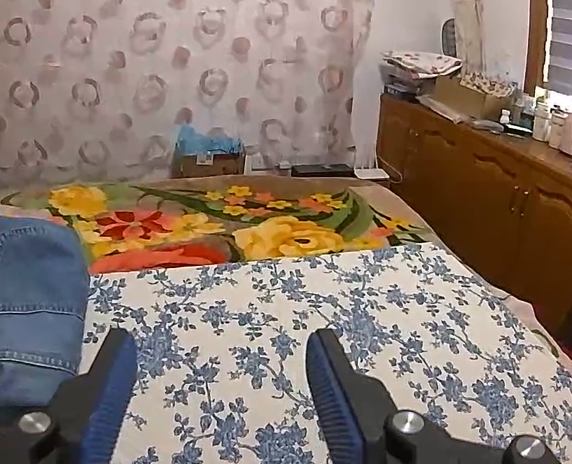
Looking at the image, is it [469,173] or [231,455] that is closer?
[231,455]

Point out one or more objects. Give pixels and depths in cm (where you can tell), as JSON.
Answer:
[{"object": "blue-flowered white sheet", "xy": [297, 339]}, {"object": "flowered blanket", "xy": [227, 227], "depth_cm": 126.8}]

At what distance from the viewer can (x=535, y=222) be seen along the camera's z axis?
1.421 meters

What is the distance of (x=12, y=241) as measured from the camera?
0.432m

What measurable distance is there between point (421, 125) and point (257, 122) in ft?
2.786

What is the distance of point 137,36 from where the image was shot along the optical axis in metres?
1.826

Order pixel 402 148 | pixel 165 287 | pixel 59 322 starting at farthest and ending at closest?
1. pixel 402 148
2. pixel 165 287
3. pixel 59 322

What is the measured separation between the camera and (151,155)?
2.109 meters

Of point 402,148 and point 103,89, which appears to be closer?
point 103,89

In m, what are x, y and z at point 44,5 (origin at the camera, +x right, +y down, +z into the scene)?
(-1.099, -1.084, 1.589)

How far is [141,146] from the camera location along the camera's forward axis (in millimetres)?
2071

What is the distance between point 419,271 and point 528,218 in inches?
44.82

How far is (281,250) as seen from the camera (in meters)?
1.172

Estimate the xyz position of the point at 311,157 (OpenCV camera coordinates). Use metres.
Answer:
(0.143, -0.407, 2.350)

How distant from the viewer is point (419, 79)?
6.582 ft

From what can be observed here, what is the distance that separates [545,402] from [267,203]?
3.764ft

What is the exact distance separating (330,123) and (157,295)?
6.443 feet

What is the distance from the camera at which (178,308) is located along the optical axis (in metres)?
0.473
